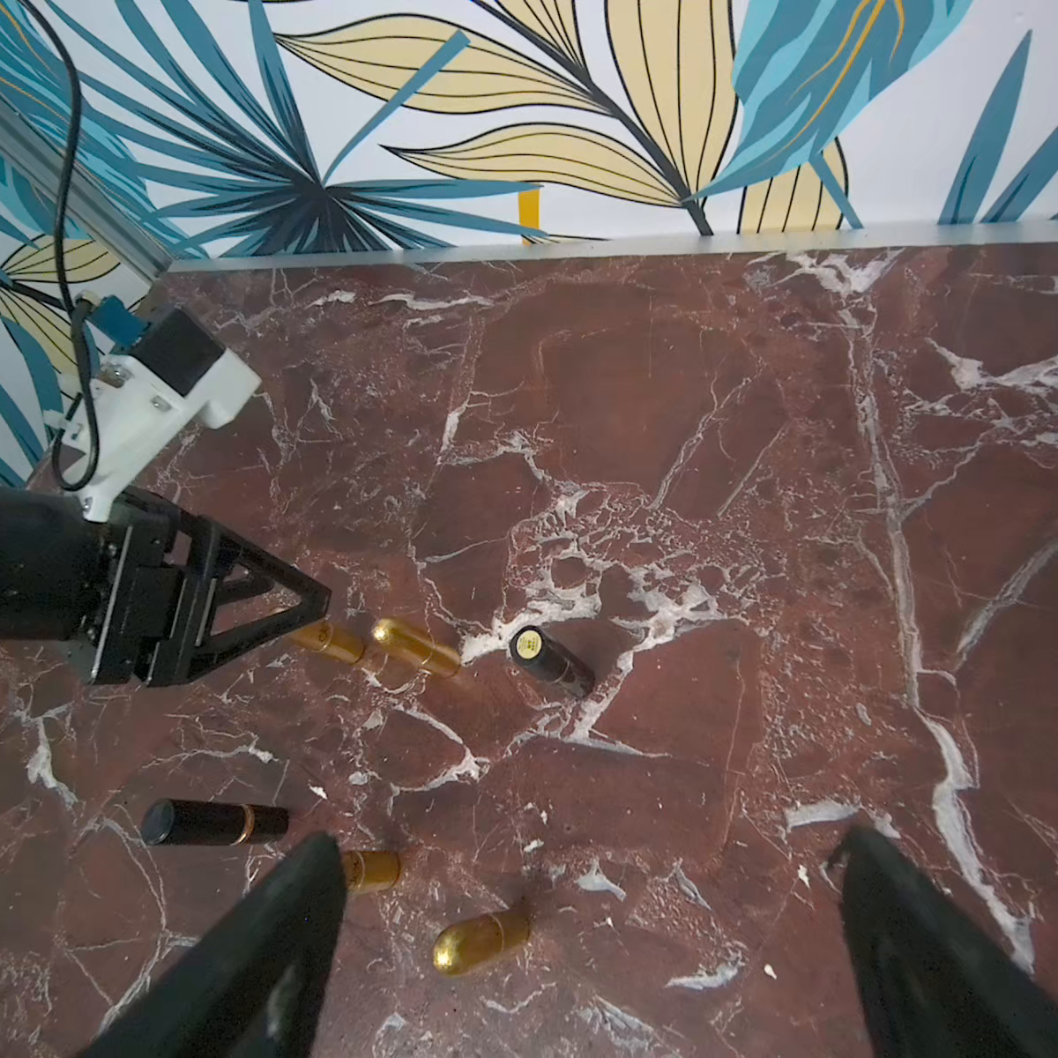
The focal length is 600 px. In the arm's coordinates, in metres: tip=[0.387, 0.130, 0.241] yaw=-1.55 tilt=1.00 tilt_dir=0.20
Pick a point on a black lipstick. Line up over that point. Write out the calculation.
Black lipstick: pixel (549, 661)
Spot straight below the gripper: (711, 876)
Offset right in the image: about -0.062 m
Offset up in the image: about 0.081 m
Image right, in the arm's axes = (cos(yaw), sin(yaw)) = (cos(-1.55), sin(-1.55)) = (0.021, -1.000)
Image up, in the arm's axes = (-sin(yaw), cos(yaw)) = (1.000, 0.021)
Move = offset right * image right + offset up * image up = -0.062 * (0.021, -1.000) + 0.081 * (1.000, 0.021) = (0.080, 0.064) m
Goal = tip + move = (0.387, 0.130) + (0.080, 0.064) = (0.467, 0.194) m
Distance to move = sqrt(0.080^2 + 0.064^2) = 0.102 m
Lined up to begin with (within 0.02 m)? 0.102 >= 0.02, so no
